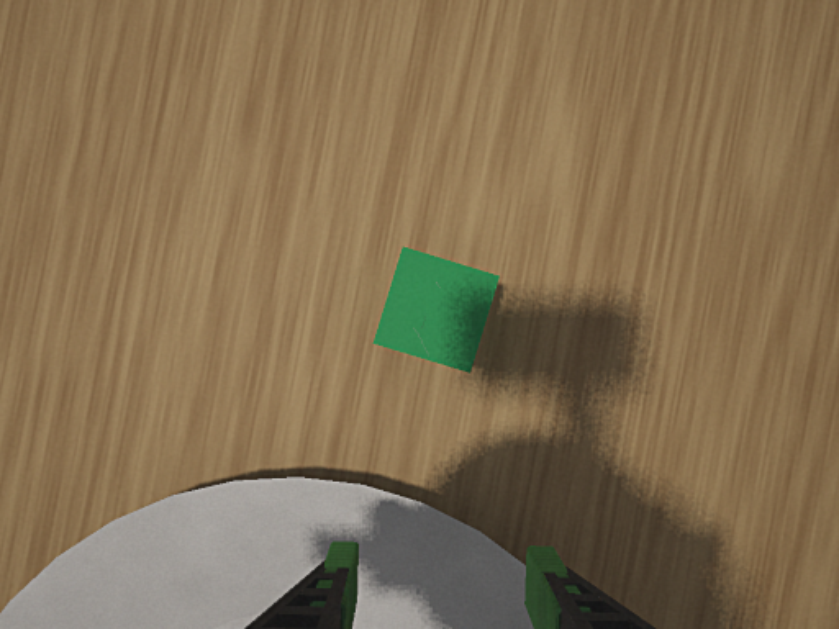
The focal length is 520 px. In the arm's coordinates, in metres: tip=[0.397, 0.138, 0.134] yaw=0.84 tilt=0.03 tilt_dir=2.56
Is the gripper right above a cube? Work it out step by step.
Cube: pixel (436, 310)
Where the gripper would land: (435, 511)
Error right in the image ≈ -0.002 m
Error up in the image ≈ 0.068 m
Image right, in the arm's axes = (cos(yaw), sin(yaw)) = (cos(0.84), sin(0.84)) = (0.667, 0.745)
Image up, in the arm's axes = (-sin(yaw), cos(yaw)) = (-0.745, 0.667)
Move = error right × image right + error up × image up = -0.002 × (0.667, 0.745) + 0.068 × (-0.745, 0.667) = (-0.052, 0.044) m
New position = tip + move = (0.397, 0.138) + (-0.052, 0.044) = (0.345, 0.182) m
Distance to move = √((-0.052)² + 0.044²) = 0.068 m
Lined up (within 0.02 m)? 0.068 ≥ 0.02, so no
